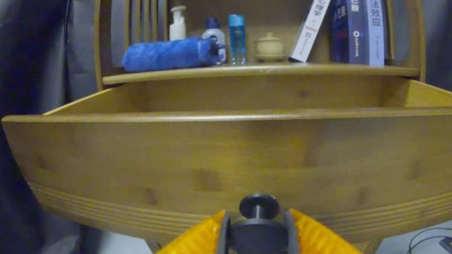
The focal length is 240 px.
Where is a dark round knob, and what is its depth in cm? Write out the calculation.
Pixel: (257, 206)
Endpoints: (239, 206), (279, 206)
Size in pixels = 279 - 239 = 40 px
True size ≈ 2.7 cm
Distance from the camera = focal length × true size / size in pixels = 240 × 2.7 / 40 = 16.2 cm
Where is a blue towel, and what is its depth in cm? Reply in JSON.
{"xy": [195, 51], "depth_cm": 39.3}
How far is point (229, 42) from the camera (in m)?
0.640
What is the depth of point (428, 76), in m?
0.751
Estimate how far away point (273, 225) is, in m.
0.124
